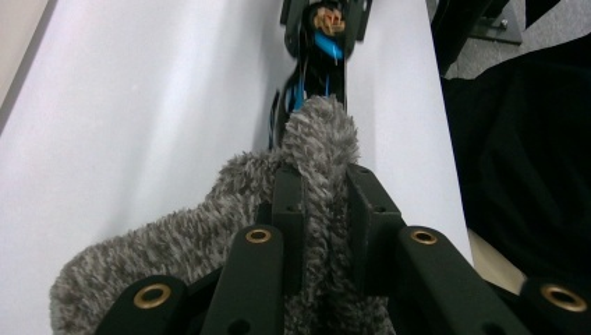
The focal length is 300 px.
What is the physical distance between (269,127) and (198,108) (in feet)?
0.165

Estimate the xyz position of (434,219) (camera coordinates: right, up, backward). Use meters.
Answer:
(0.088, -0.033, -0.192)

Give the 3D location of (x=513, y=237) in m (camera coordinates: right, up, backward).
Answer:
(0.197, -0.063, -0.271)

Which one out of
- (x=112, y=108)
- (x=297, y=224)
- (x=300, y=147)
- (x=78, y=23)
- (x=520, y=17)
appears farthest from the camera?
(x=520, y=17)

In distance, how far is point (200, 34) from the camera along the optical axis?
230mm

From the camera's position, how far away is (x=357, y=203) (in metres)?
0.087

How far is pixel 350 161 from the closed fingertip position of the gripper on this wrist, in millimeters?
15

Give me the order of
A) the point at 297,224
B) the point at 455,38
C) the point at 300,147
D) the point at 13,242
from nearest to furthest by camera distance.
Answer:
the point at 297,224 → the point at 300,147 → the point at 13,242 → the point at 455,38

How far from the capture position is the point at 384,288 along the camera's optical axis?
81mm

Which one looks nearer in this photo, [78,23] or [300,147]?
[300,147]

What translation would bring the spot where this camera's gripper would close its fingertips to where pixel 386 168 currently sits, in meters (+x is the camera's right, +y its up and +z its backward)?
(0.051, 0.007, -0.089)

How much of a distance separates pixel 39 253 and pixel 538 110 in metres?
0.412

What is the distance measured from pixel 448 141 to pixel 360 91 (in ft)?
0.238

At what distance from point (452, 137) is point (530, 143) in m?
0.067

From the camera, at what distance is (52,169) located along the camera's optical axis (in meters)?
0.179

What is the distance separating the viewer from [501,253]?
29.0 centimetres

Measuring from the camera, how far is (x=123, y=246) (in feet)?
0.352

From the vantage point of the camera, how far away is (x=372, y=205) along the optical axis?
8.0cm

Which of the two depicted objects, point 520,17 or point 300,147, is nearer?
point 300,147

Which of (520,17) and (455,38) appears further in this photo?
(520,17)

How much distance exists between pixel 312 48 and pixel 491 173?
21.7cm

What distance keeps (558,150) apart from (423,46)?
0.498 feet

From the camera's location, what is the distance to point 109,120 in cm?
19.5

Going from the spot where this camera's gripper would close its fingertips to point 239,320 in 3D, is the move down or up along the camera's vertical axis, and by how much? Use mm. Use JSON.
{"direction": "down", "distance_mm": 17}

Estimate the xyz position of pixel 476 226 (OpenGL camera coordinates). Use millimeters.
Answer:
(181, -59, -302)

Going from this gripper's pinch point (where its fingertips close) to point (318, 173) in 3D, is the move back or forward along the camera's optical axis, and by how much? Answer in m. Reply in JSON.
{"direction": "back", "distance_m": 0.018}

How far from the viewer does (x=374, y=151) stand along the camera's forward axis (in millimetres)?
207
